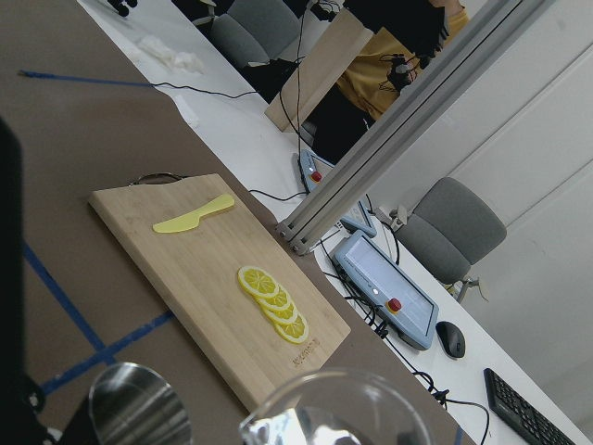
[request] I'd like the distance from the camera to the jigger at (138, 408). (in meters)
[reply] Approx. 0.194 m
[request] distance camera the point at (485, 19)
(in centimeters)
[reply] Approx. 52.7 cm
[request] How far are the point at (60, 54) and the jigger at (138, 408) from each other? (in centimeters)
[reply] Approx. 67.4 cm
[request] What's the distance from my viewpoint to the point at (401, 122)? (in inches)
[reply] Approx. 23.5 in
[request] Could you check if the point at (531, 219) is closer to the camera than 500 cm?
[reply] Yes
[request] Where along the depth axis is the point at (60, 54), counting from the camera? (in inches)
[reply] Approx. 26.8 in
